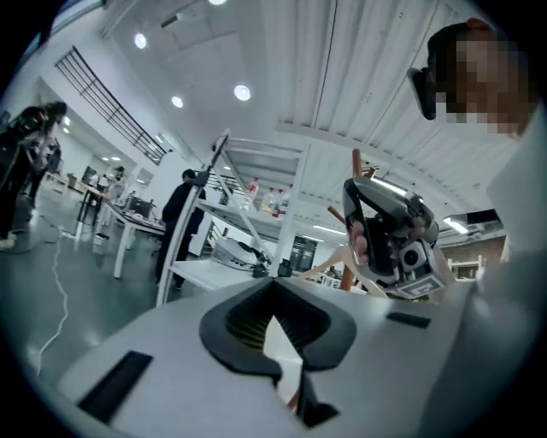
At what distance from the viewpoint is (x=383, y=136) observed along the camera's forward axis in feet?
3.894

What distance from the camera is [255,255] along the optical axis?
1.231m

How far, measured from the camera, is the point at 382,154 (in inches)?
54.18

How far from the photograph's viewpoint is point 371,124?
3.680 ft

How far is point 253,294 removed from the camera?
8.0 centimetres

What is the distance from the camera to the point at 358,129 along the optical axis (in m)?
1.261

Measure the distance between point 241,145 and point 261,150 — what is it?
153 millimetres

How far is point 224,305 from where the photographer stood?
6.3 centimetres

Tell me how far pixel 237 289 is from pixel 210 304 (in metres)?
0.023

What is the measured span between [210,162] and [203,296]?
86.6cm

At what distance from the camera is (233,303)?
66 mm

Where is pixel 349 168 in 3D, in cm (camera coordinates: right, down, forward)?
(124.0, -81.7, 191.6)

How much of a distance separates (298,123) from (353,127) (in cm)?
69.9

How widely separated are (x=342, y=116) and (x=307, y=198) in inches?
84.54

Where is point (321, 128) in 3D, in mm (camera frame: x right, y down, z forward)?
(618, -1174, 1454)

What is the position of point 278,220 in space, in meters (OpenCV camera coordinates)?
(0.017, 0.012, 0.645)

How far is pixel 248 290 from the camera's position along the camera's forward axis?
0.084 m
